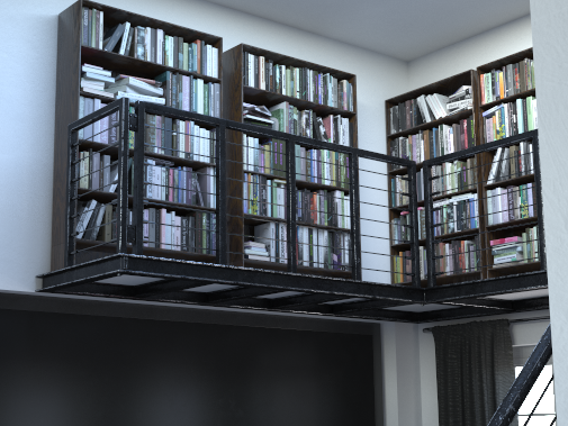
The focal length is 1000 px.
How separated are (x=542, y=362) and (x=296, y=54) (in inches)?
197

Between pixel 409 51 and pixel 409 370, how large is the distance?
246cm

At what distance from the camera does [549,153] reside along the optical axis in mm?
1278

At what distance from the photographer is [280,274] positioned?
5.64 m

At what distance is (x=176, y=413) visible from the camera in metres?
6.25

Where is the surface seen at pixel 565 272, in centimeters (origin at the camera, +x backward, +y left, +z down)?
(-124, -34, 7)

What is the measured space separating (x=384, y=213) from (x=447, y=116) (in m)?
0.87

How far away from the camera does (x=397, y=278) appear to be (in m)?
7.50

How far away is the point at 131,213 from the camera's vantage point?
5856 mm

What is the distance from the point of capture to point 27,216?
5705mm

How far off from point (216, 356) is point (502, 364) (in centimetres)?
196

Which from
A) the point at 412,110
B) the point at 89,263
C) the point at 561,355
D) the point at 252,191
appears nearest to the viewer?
the point at 561,355

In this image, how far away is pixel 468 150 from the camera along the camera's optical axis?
20.5 ft

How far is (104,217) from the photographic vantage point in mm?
5757

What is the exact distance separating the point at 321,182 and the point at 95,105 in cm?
177

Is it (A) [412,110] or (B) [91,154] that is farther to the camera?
(A) [412,110]

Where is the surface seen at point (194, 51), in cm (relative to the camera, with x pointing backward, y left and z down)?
(-638, 58, -104)

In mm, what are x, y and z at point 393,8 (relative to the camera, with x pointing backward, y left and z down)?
(-7036, -758, -1428)

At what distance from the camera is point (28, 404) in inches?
222

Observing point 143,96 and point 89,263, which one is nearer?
point 89,263

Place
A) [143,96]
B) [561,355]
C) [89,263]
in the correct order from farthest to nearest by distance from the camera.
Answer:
[143,96] → [89,263] → [561,355]

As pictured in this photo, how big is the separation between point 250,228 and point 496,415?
4.35 m

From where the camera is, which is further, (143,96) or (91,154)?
(143,96)
